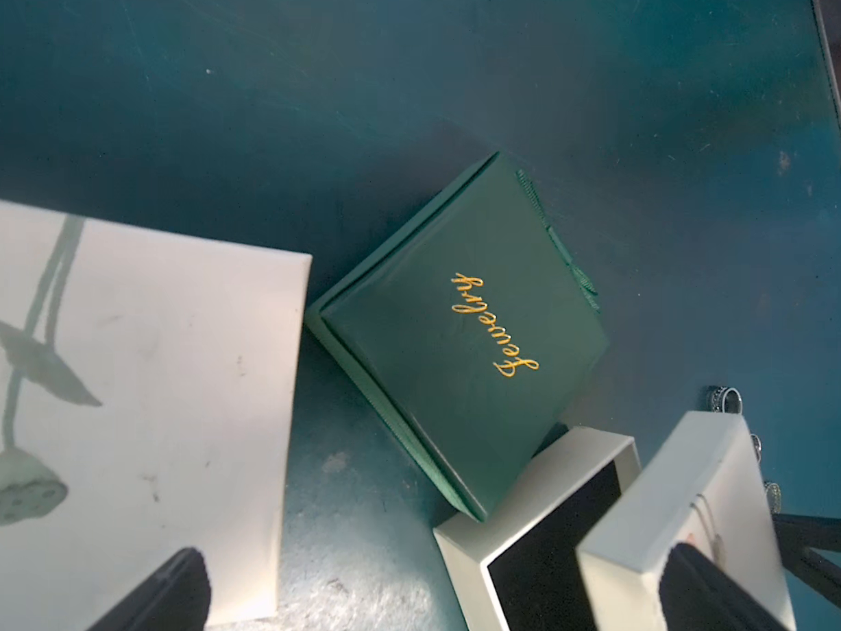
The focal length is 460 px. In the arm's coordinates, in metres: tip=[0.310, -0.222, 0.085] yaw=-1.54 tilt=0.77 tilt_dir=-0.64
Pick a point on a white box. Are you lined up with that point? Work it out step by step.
White box: at (591, 460)
Spot straight below the gripper: (328, 461)
Gap right in the picture ≈ 0.097 m
Gap up in the picture ≈ -0.006 m
Picture right, in the arm's axes = (cos(yaw), sin(yaw)) = (cos(-1.54), sin(-1.54)) = (0.031, -1.000)
Picture up, in the arm's axes = (-sin(yaw), cos(yaw)) = (1.000, 0.031)
Move = gap right · picture right + gap up · picture up = 0.097 · (0.031, -1.000) + (-0.006) · (1.000, 0.031) = (-0.003, -0.097) m
New position = tip + move = (0.310, -0.222) + (-0.003, -0.097) = (0.307, -0.319) m
Length of the move = √((-0.003)² + (-0.097)²) = 0.097 m
Lined up (within 0.02 m)? 0.097 ≥ 0.02, so no
